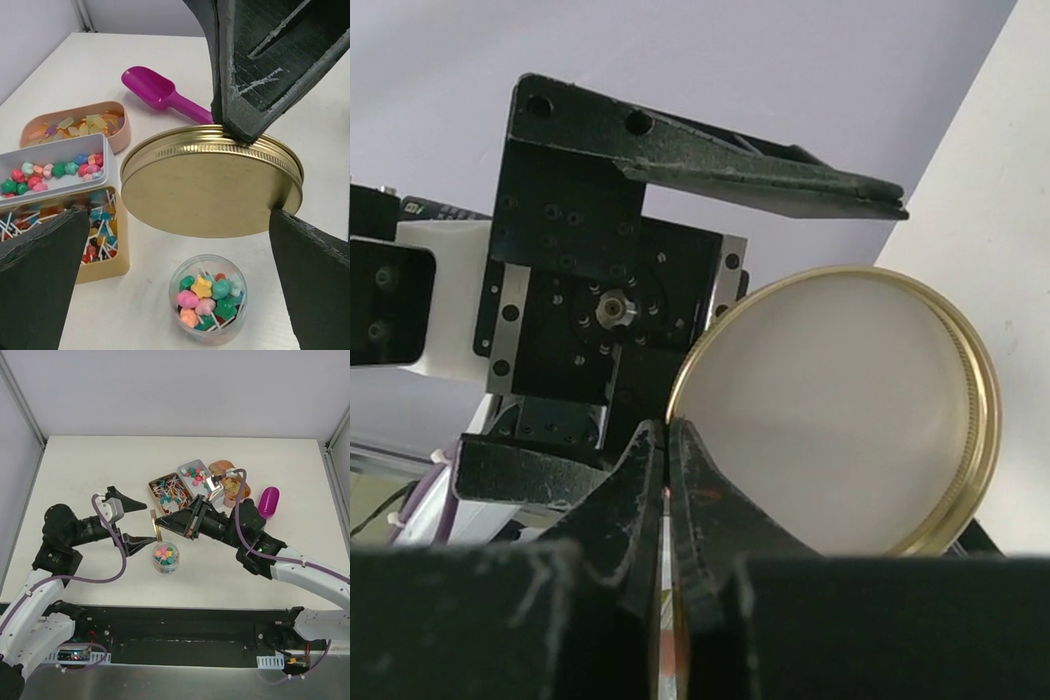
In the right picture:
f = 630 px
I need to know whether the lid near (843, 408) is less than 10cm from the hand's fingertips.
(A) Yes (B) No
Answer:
A
